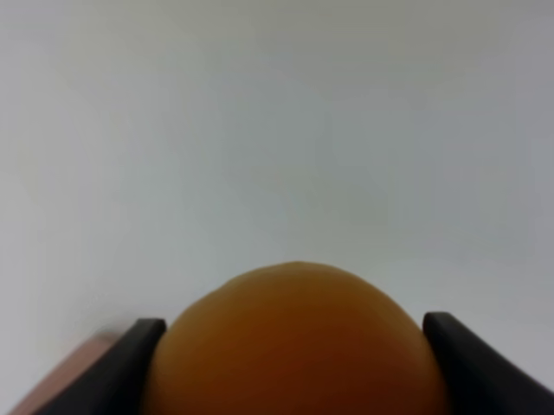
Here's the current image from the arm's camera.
1. Estimate the distance that separates the point at x=382, y=123 and the point at x=10, y=322. Answer in cm. Round it. Just the number.
20
2. What is the depth value of the point at x=10, y=322 (cm)? Round it. Just the number.
25
3. Depth to the point at x=126, y=221, please. Answer in cm. Round it. Just the number.
25
4. Next: the point at x=423, y=384 or the point at x=382, y=123, which is closer to the camera?
point at x=423, y=384
5. how far is it the point at x=496, y=182 to the point at x=325, y=105
Answer in cm. Round it. Just the number.
9
6. How far off is the point at x=325, y=105 from whoever took this picture (cm)? Round it. Just the number.
24
7. Quick one: depth of the point at x=496, y=182 (cm)? Round it. Just the number.
24
